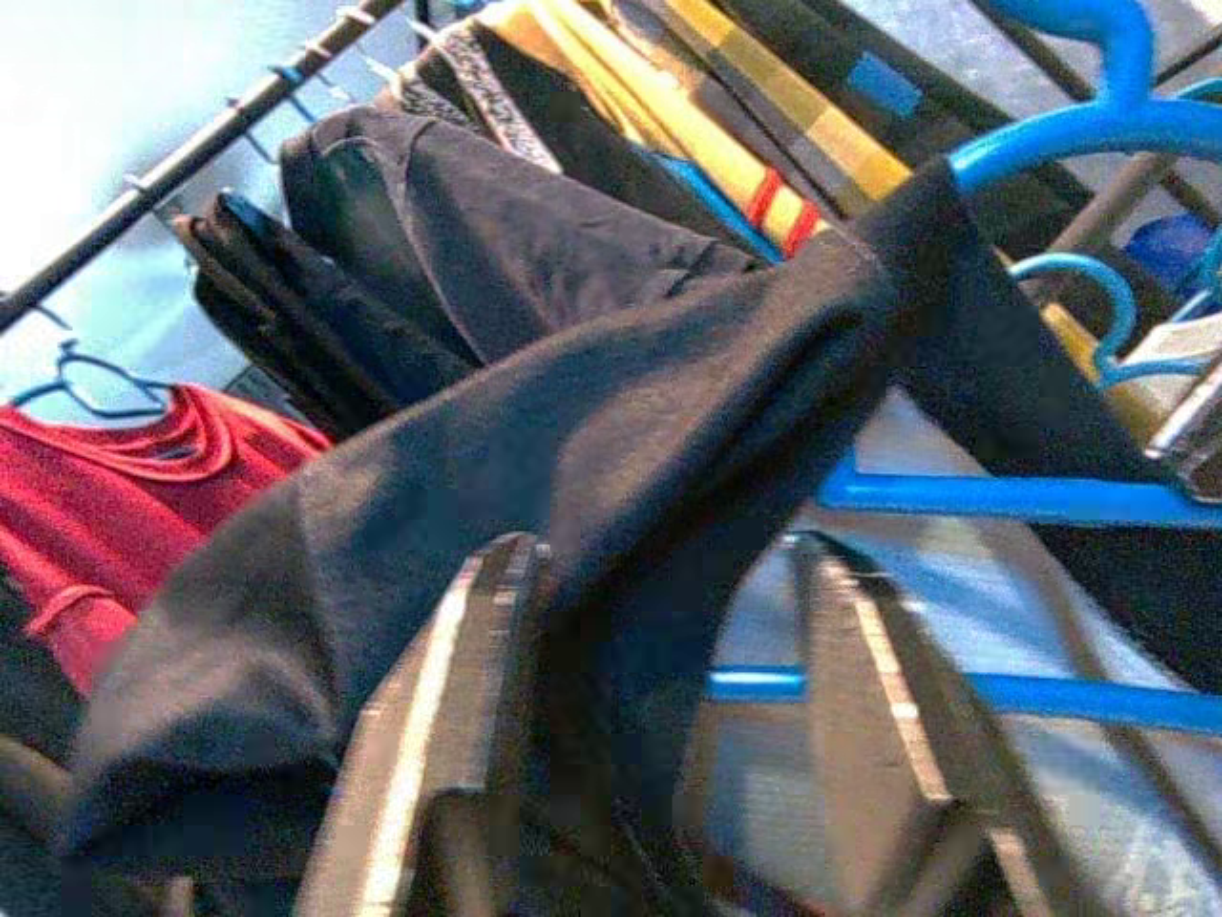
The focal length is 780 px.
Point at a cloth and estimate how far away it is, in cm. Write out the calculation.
Pixel: (558, 33)
Edges: (634, 141), (677, 87)
Size in the image = sqrt((677 - 634)^2 + (141 - 87)^2) = 69 px
True size ≈ 3.8 cm
Depth = focal length * true size / size in the image = 780 * 3.8 / 69 = 43.0 cm
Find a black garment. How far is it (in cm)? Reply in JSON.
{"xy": [354, 362], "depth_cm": 48.0}
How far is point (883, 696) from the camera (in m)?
0.077
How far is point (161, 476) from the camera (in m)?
0.512
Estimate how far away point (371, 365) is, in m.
0.479
